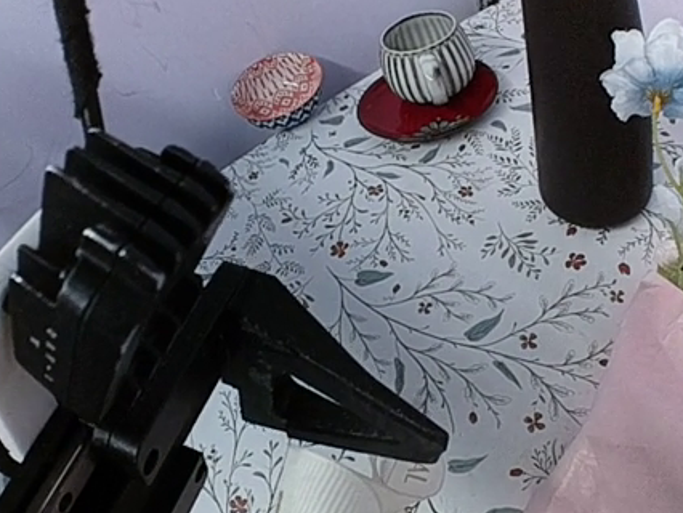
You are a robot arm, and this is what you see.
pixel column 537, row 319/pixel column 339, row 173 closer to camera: pixel column 537, row 319
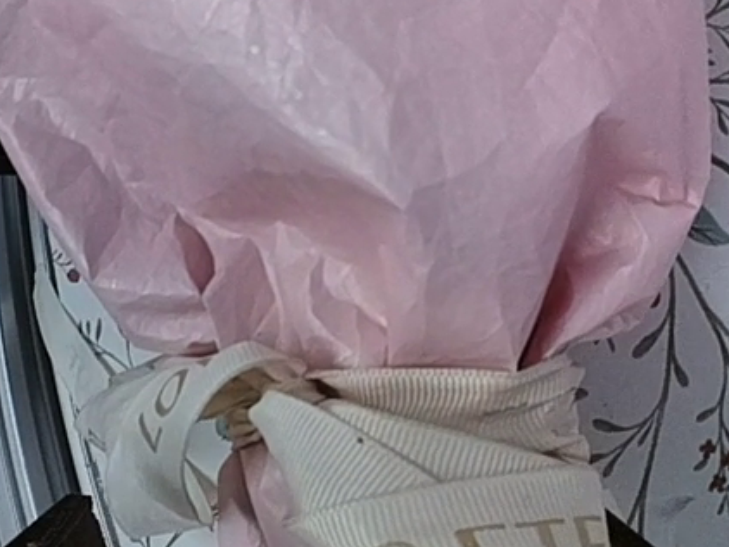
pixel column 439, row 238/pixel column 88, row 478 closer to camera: pixel column 439, row 238
